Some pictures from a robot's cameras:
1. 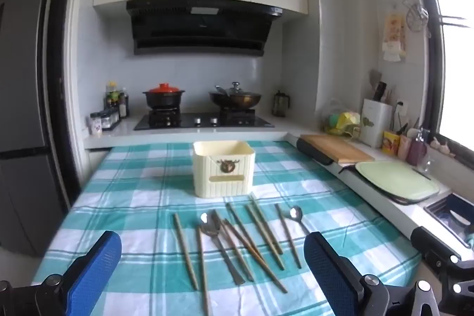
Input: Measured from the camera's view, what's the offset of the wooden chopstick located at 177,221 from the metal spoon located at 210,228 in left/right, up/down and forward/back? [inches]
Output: 3.1 inches left, 0.2 inches up and 1.2 inches forward
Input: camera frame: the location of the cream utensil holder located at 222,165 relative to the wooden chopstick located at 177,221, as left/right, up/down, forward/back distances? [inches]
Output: 4.3 inches right, 5.2 inches up and 2.6 inches forward
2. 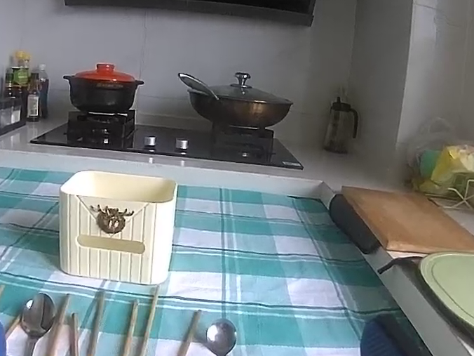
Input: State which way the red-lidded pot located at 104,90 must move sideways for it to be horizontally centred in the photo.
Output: Right
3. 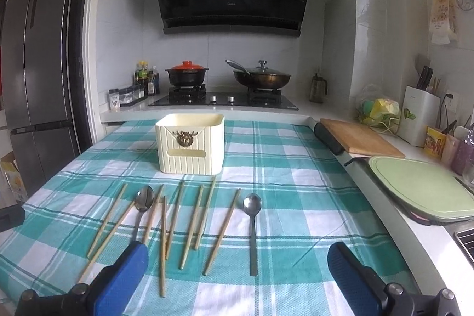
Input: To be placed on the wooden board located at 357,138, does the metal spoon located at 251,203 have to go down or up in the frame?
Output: Up
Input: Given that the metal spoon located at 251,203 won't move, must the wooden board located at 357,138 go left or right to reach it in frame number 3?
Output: Left
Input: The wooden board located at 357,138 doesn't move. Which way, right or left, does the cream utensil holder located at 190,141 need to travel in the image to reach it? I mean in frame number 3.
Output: Right
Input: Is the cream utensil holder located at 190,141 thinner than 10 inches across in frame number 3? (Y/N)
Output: Y
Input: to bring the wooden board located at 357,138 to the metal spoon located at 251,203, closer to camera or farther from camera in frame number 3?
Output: Closer
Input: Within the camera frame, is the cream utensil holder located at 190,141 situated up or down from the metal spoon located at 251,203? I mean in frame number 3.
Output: Up
